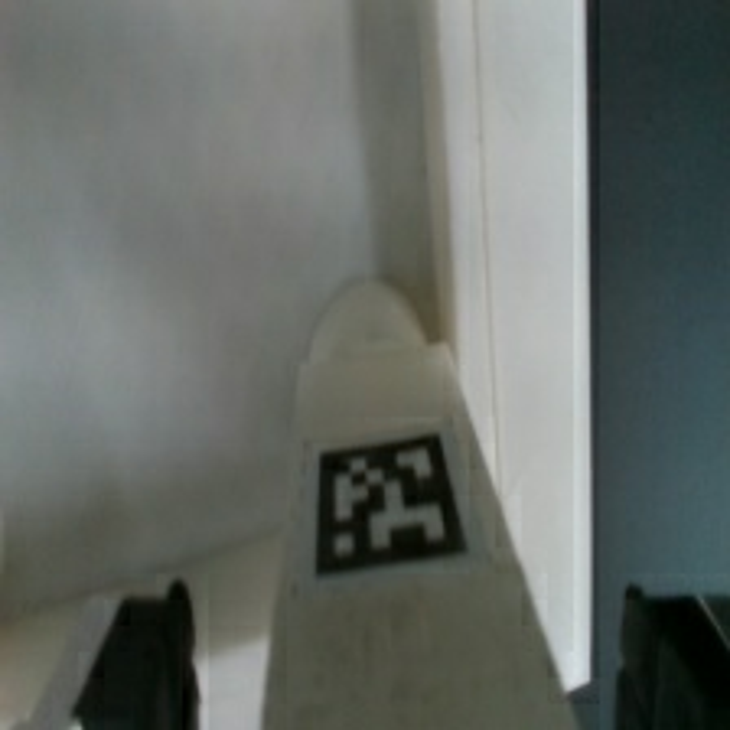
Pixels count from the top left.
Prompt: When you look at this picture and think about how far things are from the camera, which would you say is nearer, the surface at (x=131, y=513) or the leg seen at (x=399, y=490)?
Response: the leg seen at (x=399, y=490)

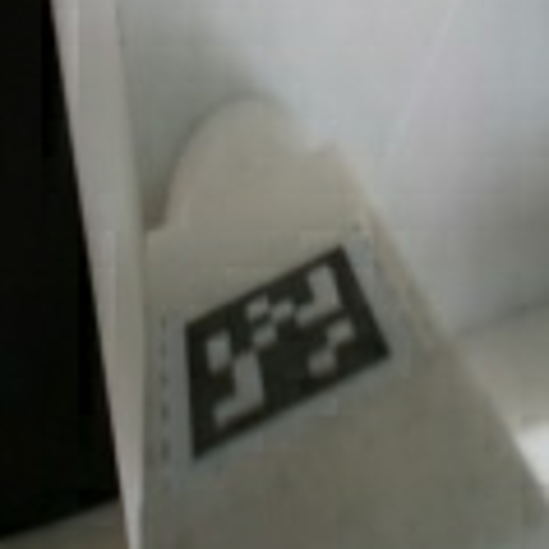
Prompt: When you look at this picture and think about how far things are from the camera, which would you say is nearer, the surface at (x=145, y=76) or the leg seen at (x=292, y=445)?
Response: the leg seen at (x=292, y=445)

